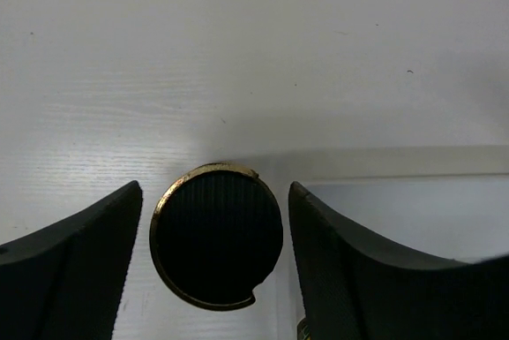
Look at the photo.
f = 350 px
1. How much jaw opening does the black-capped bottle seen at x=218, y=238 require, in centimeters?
3.9
